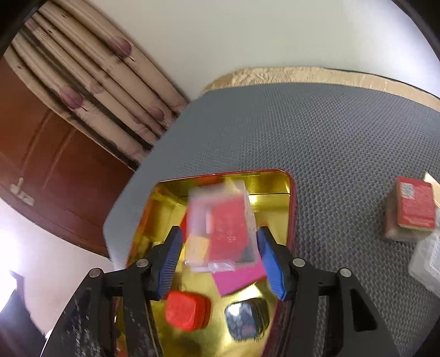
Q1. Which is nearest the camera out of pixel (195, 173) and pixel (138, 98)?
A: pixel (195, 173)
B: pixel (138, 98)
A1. A

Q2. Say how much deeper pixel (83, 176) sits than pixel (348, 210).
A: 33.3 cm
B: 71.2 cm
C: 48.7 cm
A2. C

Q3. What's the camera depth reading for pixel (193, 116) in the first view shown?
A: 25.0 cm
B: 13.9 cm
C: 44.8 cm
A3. C

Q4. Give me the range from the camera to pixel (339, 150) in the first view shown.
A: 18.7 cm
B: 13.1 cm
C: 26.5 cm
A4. A

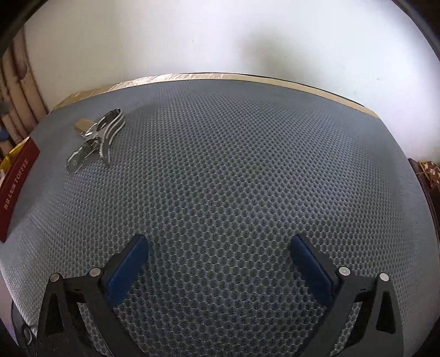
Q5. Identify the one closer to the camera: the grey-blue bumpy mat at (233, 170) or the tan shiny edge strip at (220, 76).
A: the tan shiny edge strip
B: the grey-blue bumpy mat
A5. B

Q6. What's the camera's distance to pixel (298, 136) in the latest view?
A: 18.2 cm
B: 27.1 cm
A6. A

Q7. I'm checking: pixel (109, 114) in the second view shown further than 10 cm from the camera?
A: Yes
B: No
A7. A

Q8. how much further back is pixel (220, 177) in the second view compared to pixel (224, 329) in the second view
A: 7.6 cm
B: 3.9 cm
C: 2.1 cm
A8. A

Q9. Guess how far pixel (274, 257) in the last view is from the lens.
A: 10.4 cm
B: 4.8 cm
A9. A

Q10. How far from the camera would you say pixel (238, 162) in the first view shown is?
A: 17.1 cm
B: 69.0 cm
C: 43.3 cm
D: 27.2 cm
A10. D

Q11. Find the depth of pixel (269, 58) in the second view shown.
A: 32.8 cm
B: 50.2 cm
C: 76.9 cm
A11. A

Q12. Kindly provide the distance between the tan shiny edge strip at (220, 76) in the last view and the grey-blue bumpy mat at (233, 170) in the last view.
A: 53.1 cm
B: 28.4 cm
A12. B

